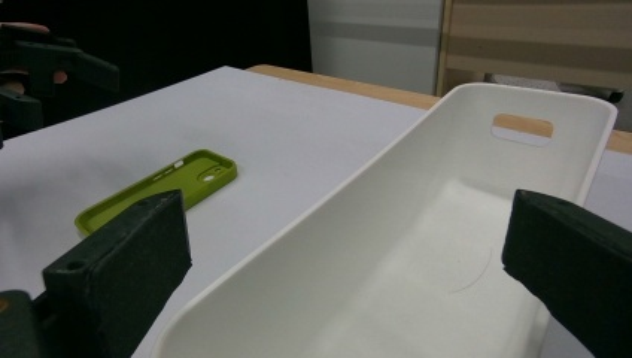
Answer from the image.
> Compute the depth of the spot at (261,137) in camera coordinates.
Looks like 425 mm.
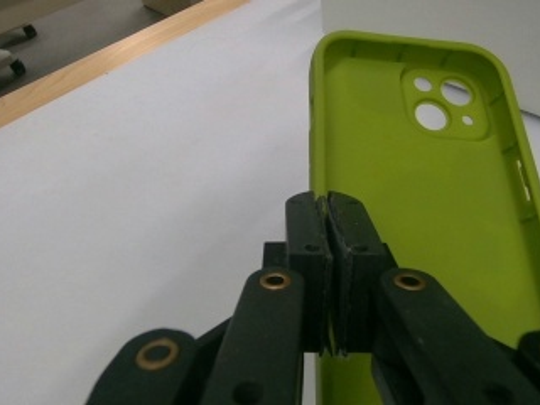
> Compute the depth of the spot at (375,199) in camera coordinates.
Looks like 103 mm.
